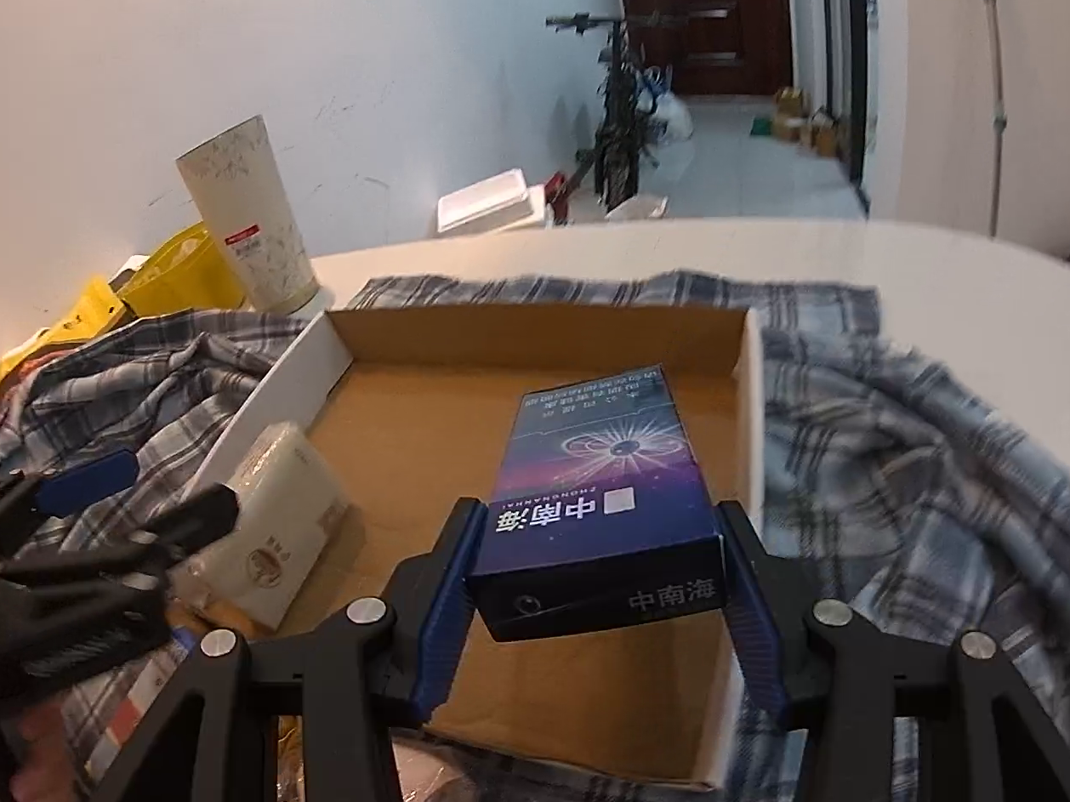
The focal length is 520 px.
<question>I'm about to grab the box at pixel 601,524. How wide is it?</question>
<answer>1.8 in</answer>
